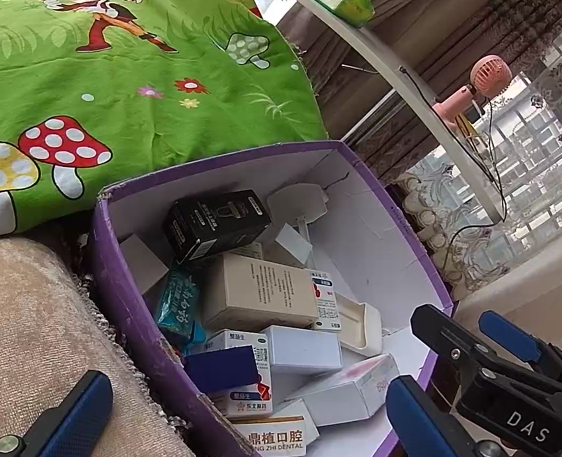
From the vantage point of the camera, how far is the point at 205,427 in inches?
5.52

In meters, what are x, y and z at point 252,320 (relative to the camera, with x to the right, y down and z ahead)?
(-0.024, 0.077, 0.273)

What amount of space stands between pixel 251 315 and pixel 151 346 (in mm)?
129

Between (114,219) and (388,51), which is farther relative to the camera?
(388,51)

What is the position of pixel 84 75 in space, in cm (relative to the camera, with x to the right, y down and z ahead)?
(-15.4, -13.2, 21.8)

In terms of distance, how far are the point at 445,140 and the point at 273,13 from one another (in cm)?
72.3

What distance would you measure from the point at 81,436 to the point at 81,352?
0.138 ft

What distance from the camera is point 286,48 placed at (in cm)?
39.1

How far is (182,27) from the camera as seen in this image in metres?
0.34

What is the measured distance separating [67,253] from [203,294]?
12.7 centimetres

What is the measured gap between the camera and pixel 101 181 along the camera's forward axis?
176mm

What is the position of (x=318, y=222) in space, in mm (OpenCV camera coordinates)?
(50, -8, 440)

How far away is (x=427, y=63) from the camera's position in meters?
1.23

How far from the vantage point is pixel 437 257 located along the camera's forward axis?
5.303ft

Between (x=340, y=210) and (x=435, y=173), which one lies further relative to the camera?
(x=435, y=173)

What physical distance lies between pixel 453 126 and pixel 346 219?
34.5cm

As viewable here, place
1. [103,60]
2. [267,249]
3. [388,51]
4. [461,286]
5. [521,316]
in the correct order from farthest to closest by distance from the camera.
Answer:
[461,286] → [521,316] → [388,51] → [267,249] → [103,60]

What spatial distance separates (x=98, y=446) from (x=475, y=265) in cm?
178.3

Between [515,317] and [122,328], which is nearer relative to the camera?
[122,328]

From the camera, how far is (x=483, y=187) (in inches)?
18.49

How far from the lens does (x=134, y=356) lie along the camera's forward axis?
15.8 cm

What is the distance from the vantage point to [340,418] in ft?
0.77

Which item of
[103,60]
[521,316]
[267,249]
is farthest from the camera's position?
[521,316]
